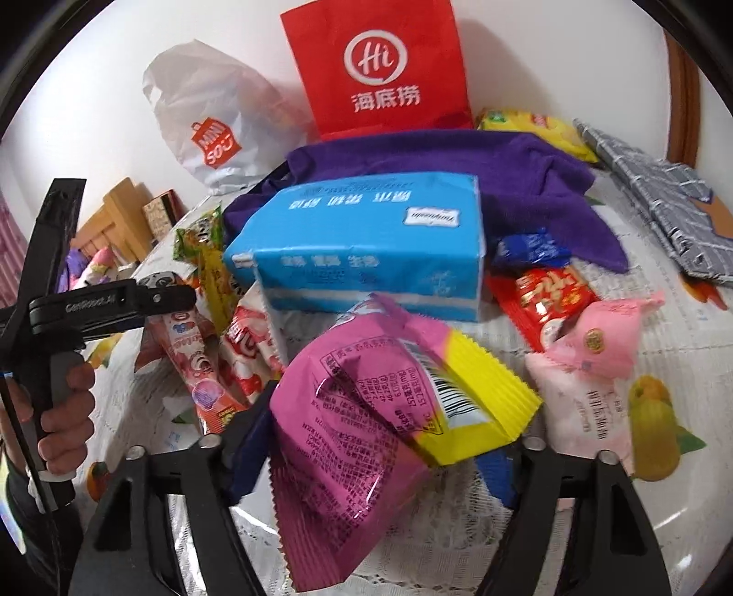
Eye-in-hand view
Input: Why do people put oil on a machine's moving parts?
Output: Oil reduces friction, so the parts move smoothly and wear out more slowly.
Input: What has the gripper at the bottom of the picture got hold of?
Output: A pink and yellow packet
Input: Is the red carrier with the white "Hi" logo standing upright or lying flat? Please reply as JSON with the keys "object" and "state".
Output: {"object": "red bag", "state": "upright"}
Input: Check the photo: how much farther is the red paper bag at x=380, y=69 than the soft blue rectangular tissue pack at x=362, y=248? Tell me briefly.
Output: About 5.3 inches further away.
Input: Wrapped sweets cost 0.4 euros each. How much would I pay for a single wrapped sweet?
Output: 0.4 euros
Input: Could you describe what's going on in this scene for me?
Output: A table with a pale patterned cover is scattered with colourful wrapped snacks, a blue pack, a purple cloth and some shopping bags. A black gripper is in the foreground, and a hand on the left holds another black device.
